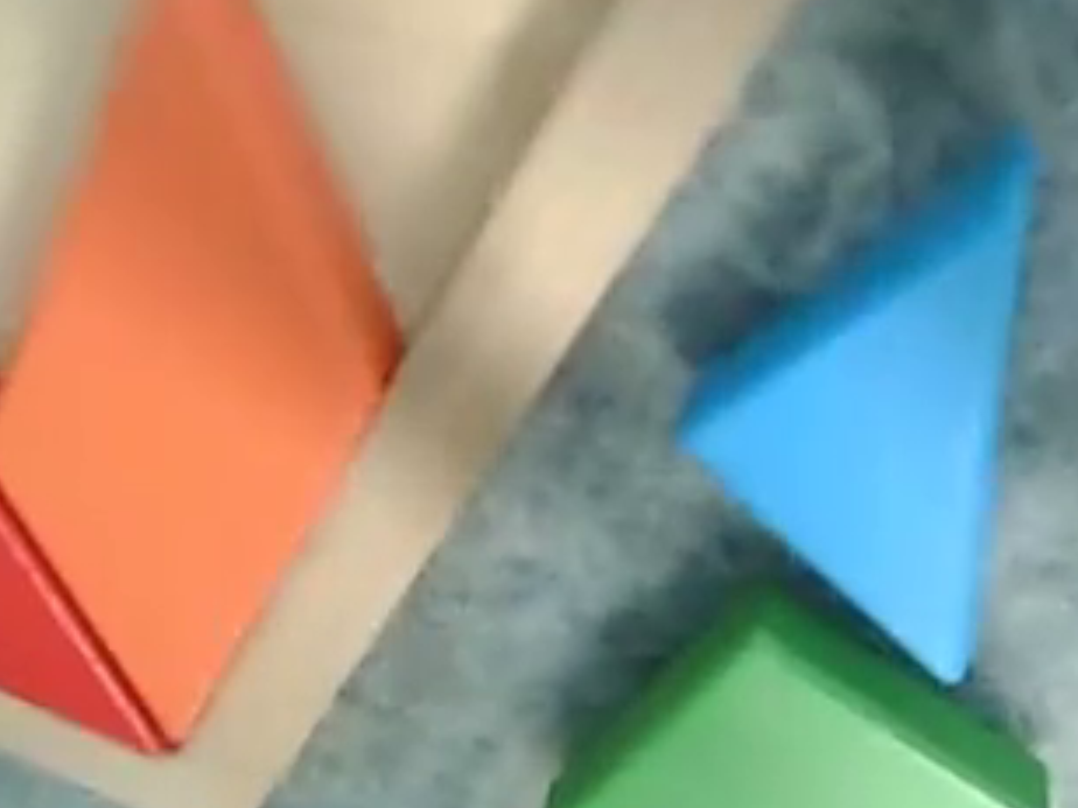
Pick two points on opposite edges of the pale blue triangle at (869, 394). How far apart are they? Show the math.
True size: about 2.3 cm
Endpoints: (705, 373), (1000, 411)
Size in pixels = sqrt((1000 - 705)^2 + (411 - 373)^2) = 297 px
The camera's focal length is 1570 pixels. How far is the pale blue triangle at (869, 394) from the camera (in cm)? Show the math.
Depth = focal length * true size / size in pixels = 1570 * 2.3 / 297 = 12.2 cm
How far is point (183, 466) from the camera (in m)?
0.13
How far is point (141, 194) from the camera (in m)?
0.11
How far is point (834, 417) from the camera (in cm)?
11.8
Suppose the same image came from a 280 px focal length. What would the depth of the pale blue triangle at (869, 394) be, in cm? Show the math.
Depth = focal length * true size / size in pixels = 280 * 2.3 / 297 = 2.2 cm
